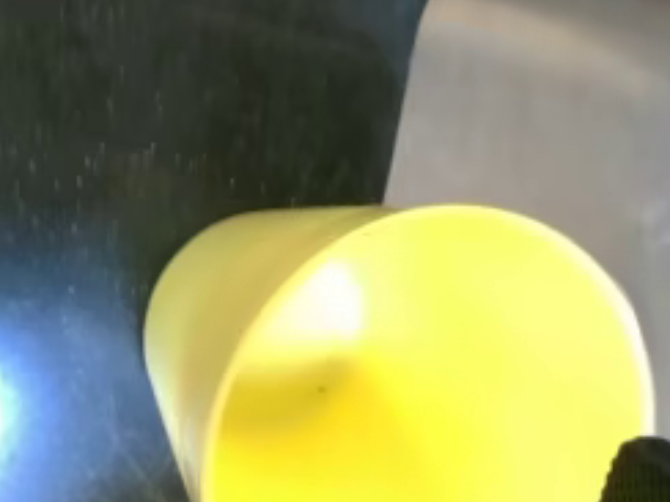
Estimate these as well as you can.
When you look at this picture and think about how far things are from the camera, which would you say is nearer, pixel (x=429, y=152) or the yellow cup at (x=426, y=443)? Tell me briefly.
It's the yellow cup at (x=426, y=443).
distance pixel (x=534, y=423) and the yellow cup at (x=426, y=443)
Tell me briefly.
I get 2.5 centimeters.
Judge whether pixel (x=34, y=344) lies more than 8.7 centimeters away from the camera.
Yes.
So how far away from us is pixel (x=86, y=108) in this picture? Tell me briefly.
Looks like 19.0 centimeters.
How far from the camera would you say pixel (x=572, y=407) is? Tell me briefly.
17.3 centimeters, roughly.
